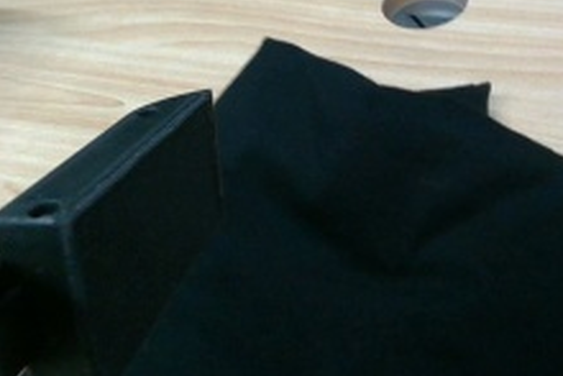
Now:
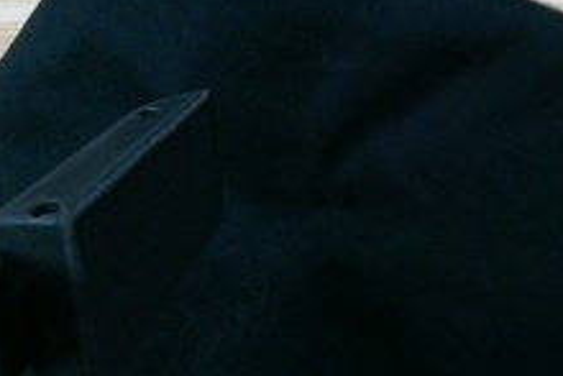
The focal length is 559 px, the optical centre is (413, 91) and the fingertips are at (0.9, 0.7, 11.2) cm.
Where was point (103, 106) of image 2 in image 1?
[257, 195]
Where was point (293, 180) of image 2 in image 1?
[390, 259]
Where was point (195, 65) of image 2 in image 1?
[333, 176]
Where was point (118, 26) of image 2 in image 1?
[278, 142]
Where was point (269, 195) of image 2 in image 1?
[373, 268]
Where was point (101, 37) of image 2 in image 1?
[265, 148]
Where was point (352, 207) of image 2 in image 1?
[431, 279]
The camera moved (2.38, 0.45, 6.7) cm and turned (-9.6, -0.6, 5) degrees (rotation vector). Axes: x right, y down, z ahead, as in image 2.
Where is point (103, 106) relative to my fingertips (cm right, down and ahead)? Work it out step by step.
Match in image 1: (257, 195)
Lens distortion: small
Without the rotation = (257, 195) rotated by (9.6, 0.6, -5) degrees = (272, 113)
Shift in x = 272 − 103 = 169 px
Pixels from centre = 272 − 413 = -141 px
Depth = (focal length × move right − pixels from centre × move ahead) / shift = (559 × 2.38 − (-141) × 6.7) / 169 = (1330.42 − (-944.7)) / 169 = 2275.12 / 169 = 13.5 cm
Right of the camera = (x − centre x) × depth / focal length = (103 − 413) × 13.5 / 559 = -7.5 cm
Down from the camera = (y − centre y) × depth / focal length = (106 − 91) × 13.5 / 559 = 0.4 cm
From the fingertips = (right, down, depth) − fingertips = (-7.5, 0.4, 13.5) − (0.9, 0.7, 11.2) = (-8.4, -0.3, 2.3) cm
If I closed now, would that point be between the fingertips? no
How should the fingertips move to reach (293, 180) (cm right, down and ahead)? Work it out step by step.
Match in image 1: (390, 259)
Lens distortion: small
Without the rotation = (390, 259) rotated by (9.6, 0.6, -5) degrees = (407, 162)
Shift in x = 407 − 293 = 114 px
Pixels from centre = 407 − 413 = -6 px
Depth = (focal length × move right − pixels from centre × move ahead) / shift = (559 × 2.38 − (-6) × 6.7) / 114 = (1330.42 − (-40.2)) / 114 = 1370.62 / 114 = 12.0 cm
Right of the camera = (x − centre x) × depth / focal length = (293 − 413) × 12.0 / 559 = -2.6 cm
Down from the camera = (y − centre y) × depth / focal length = (180 − 91) × 12.0 / 559 = 1.9 cm
From the fingertips = (right, down, depth) − fingertips = (-2.6, 1.9, 12.0) − (0.9, 0.7, 11.2) = (-3.5, 1.2, 0.8) cm
If I closed now, would that point be between the fingertips? maybe
